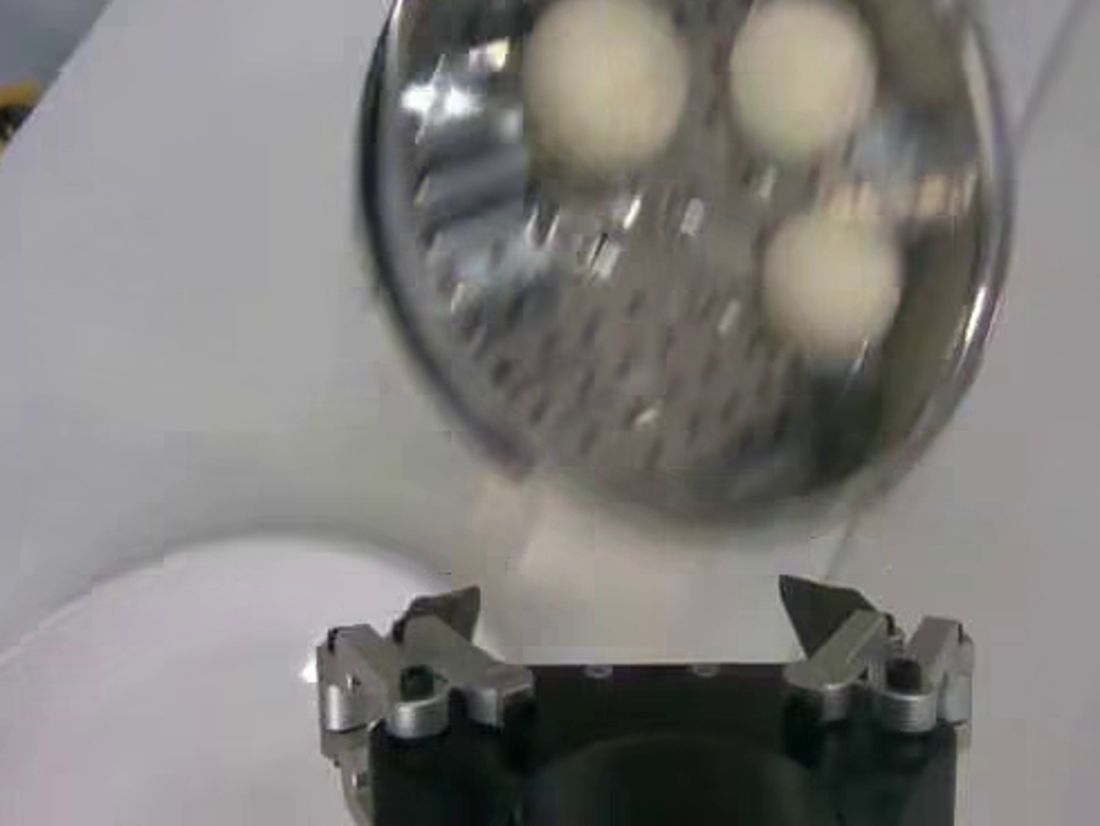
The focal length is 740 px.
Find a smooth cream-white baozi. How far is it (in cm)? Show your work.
Location: (607, 63)
Opposite edges: (524, 87), (688, 87)
Size in the image = 688 - 524 = 164 px
Actual size: about 6.9 cm
Depth = focal length * actual size / size in the image = 740 * 6.9 / 164 = 31.1 cm
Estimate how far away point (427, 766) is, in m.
0.136
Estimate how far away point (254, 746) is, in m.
0.420
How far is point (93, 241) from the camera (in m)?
0.384
